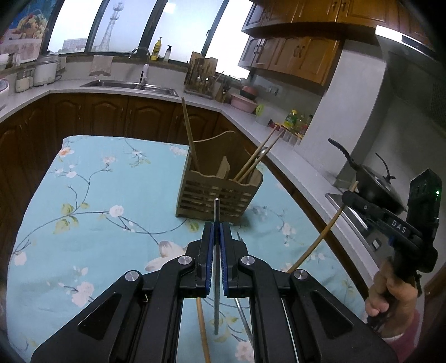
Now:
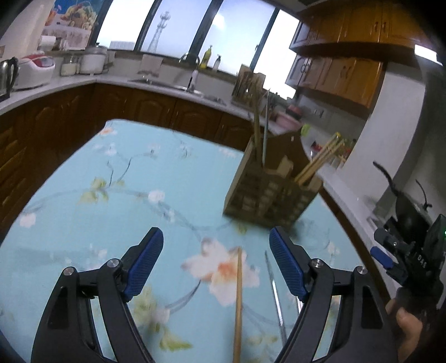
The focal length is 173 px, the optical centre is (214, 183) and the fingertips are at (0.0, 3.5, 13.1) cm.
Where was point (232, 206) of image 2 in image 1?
[182, 209]
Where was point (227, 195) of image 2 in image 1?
[177, 198]
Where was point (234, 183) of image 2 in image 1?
[180, 188]
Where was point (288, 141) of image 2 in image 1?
[227, 142]
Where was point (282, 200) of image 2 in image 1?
[226, 198]
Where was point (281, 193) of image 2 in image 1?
[223, 192]
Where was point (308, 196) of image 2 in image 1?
[250, 191]
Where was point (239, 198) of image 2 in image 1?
[187, 202]
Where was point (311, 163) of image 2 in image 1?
[252, 159]
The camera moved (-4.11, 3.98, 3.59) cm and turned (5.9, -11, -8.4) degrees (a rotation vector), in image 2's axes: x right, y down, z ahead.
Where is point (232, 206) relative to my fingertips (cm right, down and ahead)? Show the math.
In image 1: (182, 209)
Lens distortion: too large to triangulate
Estimated depth ≈ 30.6 cm
Right of the camera = (x - centre x) * depth / focal length = (232 - 214) * 30.6 / 173 = 3.2 cm
Down from the camera = (y - centre y) * depth / focal length = (206 - 183) * 30.6 / 173 = 4.1 cm
From the fingertips = (right, down, depth) - fingertips = (3.2, 4.1, 30.6) - (0.0, 3.5, 13.1) = (3.2, 0.6, 17.5) cm
Between the fingers? no
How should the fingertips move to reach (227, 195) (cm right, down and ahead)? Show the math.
In image 1: (177, 198)
Lens distortion: small
With the camera's turn undone = (177, 198) rotated by (-5.9, 11, 8.4) degrees = (207, 212)
Shift in x = 207 - 227 = -20 px
Pixels from centre = 207 - 214 = -7 px
Depth = (focal length * move right - pixels from centre * move ahead) / shift = (173 * (-4.11) - (-7) * 3.59) / (-20) = (-711.03 - (-25.13)) / (-20) = -685.9 / (-20) = 34.3 cm
Right of the camera = (x - centre x) * depth / focal length = (227 - 214) * 34.3 / 173 = 2.6 cm
Down from the camera = (y - centre y) * depth / focal length = (195 - 183) * 34.3 / 173 = 2.4 cm
From the fingertips = (right, down, depth) - fingertips = (2.6, 2.4, 34.3) - (0.0, 3.5, 13.1) = (2.6, -1.1, 21.2) cm
Between the fingers? no
